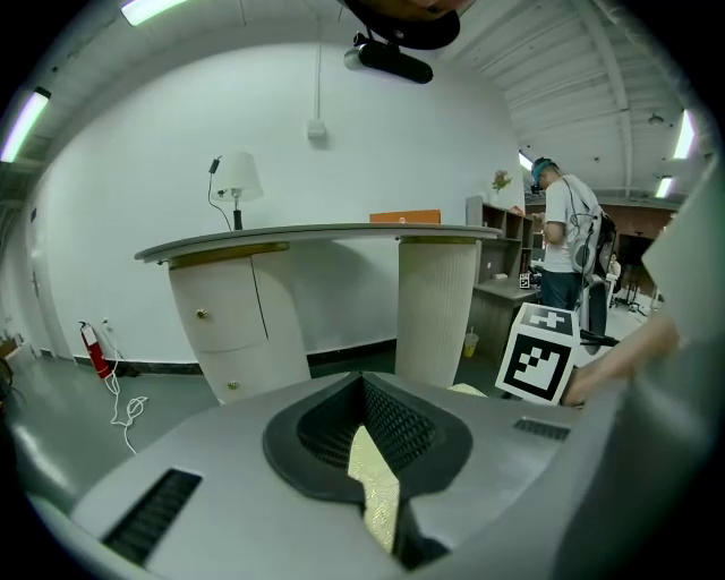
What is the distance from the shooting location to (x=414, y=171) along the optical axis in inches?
33.86

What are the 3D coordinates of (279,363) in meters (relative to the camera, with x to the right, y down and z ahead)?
(-0.243, 0.220, 0.464)

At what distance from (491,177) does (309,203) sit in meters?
1.378

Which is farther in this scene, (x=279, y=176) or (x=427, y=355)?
(x=279, y=176)

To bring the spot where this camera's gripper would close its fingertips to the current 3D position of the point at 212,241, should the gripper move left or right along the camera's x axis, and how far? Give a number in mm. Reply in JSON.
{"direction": "left", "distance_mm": 282}

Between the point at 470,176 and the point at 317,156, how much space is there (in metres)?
1.037

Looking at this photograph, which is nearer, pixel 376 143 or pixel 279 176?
pixel 279 176

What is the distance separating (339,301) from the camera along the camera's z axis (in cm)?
93.5

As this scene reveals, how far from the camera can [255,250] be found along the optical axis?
0.373 m

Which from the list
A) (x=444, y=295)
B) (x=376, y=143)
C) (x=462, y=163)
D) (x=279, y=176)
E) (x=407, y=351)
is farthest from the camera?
(x=462, y=163)

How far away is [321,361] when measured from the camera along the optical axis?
98.9 cm

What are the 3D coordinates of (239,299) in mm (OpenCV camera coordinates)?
(-287, 23, 358)

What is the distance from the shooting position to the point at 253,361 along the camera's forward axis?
40.0 centimetres

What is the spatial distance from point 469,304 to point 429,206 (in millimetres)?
683

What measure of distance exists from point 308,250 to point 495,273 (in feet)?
4.820

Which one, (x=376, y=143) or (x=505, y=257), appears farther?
(x=505, y=257)

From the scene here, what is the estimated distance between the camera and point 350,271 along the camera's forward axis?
908 mm

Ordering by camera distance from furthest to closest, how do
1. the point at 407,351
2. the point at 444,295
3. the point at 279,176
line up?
the point at 279,176
the point at 407,351
the point at 444,295

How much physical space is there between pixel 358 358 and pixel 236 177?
1.117 m

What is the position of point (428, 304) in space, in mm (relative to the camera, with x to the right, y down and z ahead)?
(223, 46, 531)

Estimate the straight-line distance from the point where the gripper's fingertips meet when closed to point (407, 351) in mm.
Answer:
584

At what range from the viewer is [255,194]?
0.584 m

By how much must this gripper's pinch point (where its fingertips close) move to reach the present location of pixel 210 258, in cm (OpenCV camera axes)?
(-34.0, -12.3, 19.5)

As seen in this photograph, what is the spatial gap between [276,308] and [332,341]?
60.0 centimetres

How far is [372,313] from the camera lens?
39.67 inches

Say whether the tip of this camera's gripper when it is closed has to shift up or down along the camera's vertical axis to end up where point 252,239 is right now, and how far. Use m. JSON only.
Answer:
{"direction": "up", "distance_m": 0.151}

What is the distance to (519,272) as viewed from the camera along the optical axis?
45.48 inches
